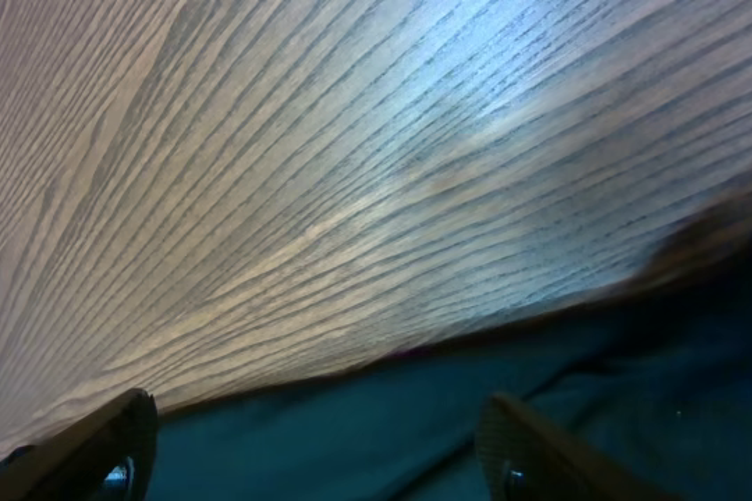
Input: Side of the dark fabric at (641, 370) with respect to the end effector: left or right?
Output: right
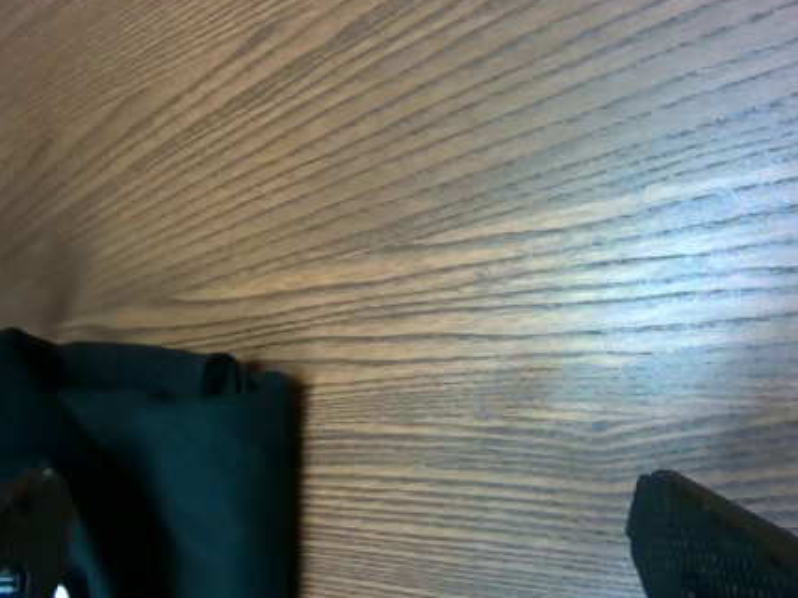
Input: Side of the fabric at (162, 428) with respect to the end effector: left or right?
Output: left
